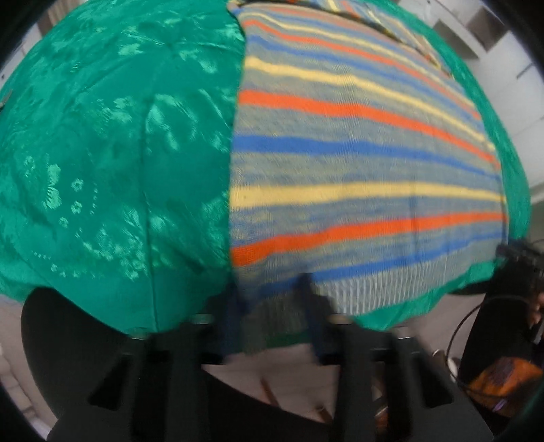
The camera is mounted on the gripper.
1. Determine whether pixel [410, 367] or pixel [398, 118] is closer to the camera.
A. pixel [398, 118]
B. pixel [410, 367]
B.
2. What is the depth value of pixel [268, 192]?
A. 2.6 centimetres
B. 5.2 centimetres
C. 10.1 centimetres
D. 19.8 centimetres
C.
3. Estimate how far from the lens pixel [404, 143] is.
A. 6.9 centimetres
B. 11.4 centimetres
B.
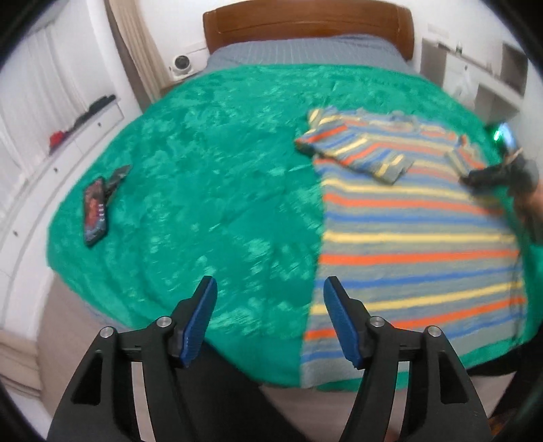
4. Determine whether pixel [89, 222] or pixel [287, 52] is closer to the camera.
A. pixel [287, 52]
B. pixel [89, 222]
B.
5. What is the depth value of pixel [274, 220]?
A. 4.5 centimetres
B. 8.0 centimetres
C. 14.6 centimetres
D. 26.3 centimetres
D.
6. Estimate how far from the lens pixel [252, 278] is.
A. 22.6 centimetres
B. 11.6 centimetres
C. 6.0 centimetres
A.
